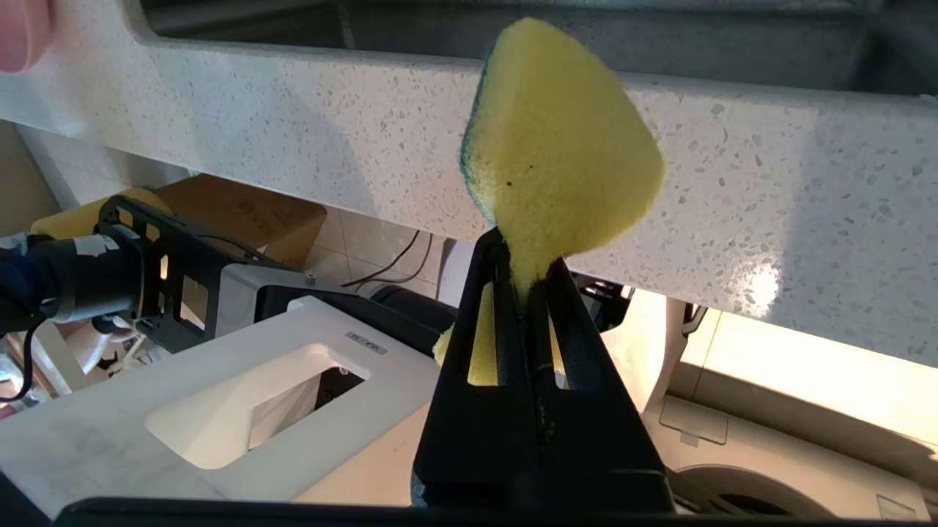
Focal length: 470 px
Seen from the camera, the sponge at (560, 138) lies at a depth of 13 centimeters.
To fit around the sponge at (560, 138), the fingers should spread 5 centimeters.
